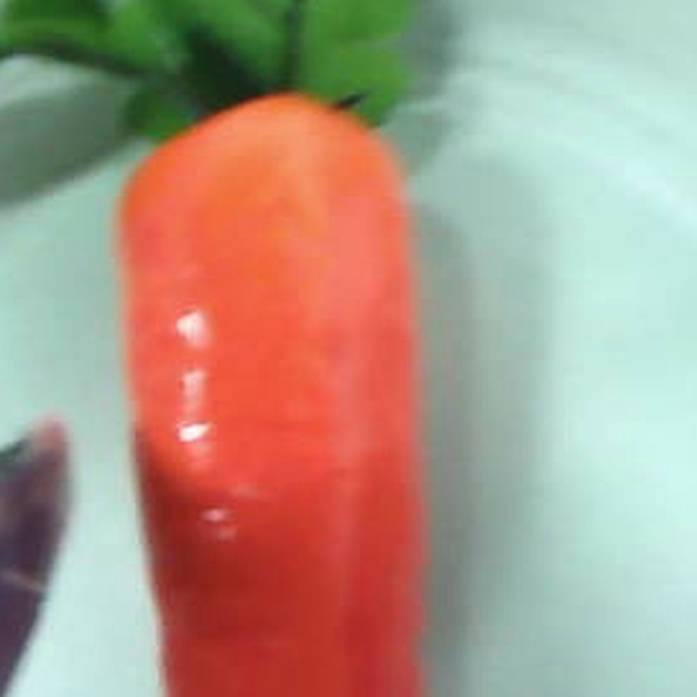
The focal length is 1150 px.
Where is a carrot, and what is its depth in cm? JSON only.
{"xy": [264, 225], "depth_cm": 13.8}
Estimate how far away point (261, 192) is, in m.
0.140
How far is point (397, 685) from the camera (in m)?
0.133
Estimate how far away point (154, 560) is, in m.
0.134
